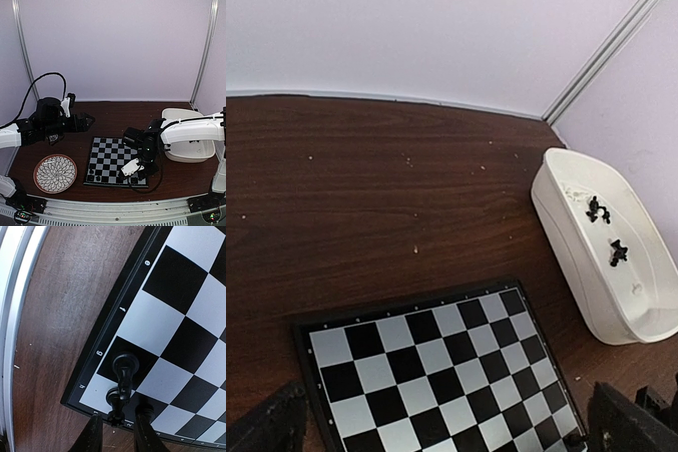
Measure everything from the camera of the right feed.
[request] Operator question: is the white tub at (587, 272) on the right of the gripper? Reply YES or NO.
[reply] YES
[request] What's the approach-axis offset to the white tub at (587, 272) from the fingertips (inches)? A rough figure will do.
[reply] 12
